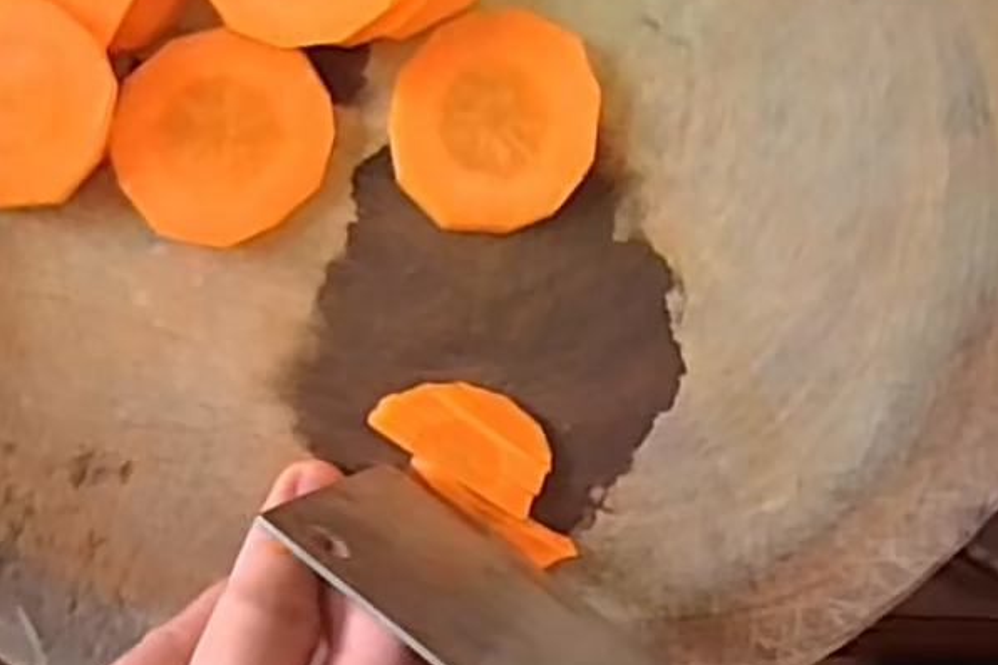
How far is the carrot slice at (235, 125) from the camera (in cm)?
26.7
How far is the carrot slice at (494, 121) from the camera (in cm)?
26.9
